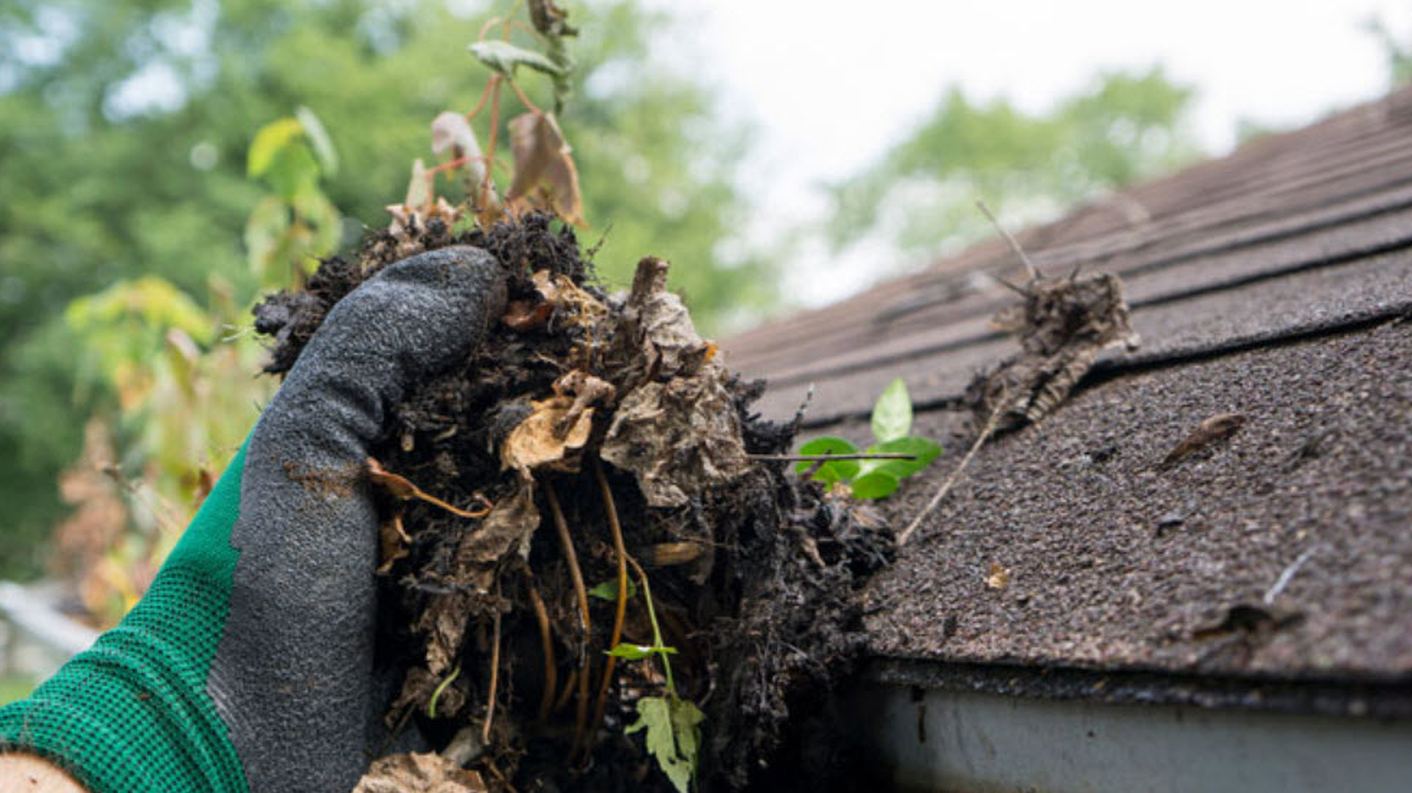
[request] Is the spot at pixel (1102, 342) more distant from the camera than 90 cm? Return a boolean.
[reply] false
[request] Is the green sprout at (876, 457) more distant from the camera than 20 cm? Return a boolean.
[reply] true
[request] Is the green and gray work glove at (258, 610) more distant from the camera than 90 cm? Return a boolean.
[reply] false
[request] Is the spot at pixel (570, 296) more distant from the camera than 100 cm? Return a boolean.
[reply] false
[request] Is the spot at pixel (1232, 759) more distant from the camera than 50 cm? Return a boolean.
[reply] false
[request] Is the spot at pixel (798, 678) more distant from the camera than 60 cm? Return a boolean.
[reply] false
